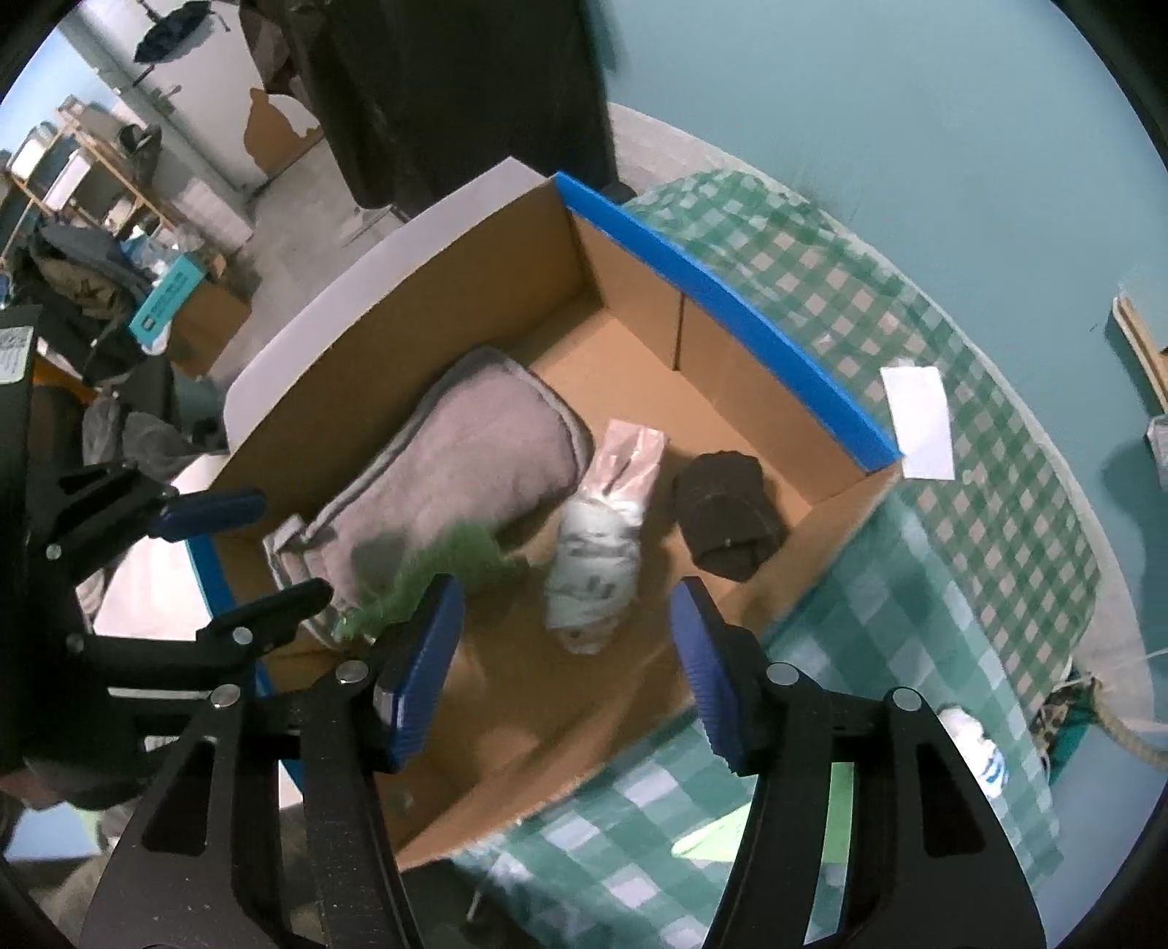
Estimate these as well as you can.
longest dimension the bundled plastic bag @ [590, 588]
Answer in metres. Digits only.
0.122

How far is the box @ [537, 268] from me, looking through this camera? Answer in metres. Digits only.
0.264

Estimate, in the real 3D scene, the distance from the green checked cloth @ [869, 644] to the white paper @ [918, 406]. Answer in metres. Digits only.
0.528

Quick check: width of the bundled plastic bag @ [590, 588]? Answer in metres. Digits only.
0.041

Estimate the true distance between the bundled plastic bag @ [590, 588] and the box @ [537, 268]. Answer in metres. Digits only.
0.194

How far from the camera would you say the green checked cloth @ [869, 644] is? Answer in metres. Digits only.
0.221

